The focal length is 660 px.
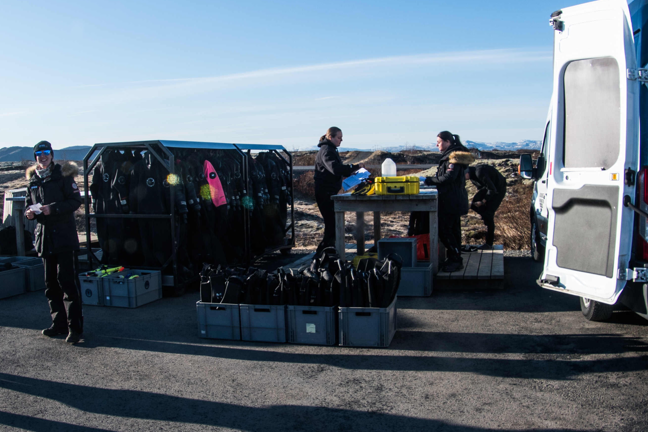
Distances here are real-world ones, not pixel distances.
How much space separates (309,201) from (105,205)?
1281 cm

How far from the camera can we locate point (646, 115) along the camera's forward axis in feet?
16.8

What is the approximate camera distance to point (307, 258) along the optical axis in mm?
11373

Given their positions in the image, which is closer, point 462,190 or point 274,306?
point 274,306

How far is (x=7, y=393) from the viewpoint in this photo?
5.50m

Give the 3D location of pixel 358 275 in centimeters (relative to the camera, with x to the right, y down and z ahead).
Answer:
(35, 60, 666)

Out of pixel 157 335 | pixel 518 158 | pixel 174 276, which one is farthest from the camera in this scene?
pixel 518 158

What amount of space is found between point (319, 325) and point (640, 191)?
3.13 metres

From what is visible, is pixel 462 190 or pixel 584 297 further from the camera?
pixel 462 190

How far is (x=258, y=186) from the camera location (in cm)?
1173

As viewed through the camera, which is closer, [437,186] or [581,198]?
[581,198]

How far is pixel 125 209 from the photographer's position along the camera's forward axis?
943 cm

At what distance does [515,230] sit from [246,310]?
28.5 feet

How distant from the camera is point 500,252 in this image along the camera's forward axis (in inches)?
400

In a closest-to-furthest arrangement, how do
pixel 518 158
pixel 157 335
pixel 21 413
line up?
1. pixel 21 413
2. pixel 157 335
3. pixel 518 158

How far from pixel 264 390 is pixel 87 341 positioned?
2.56 m

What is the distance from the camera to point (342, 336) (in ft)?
21.5

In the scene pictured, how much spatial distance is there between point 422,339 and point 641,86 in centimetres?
311

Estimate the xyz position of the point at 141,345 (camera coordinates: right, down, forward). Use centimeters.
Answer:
(-189, 133, 679)

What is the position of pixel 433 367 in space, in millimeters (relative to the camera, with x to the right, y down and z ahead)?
(959, 1335, 5873)

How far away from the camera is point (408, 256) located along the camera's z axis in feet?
28.9

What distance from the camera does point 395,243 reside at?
8730mm

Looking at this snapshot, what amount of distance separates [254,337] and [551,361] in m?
2.86
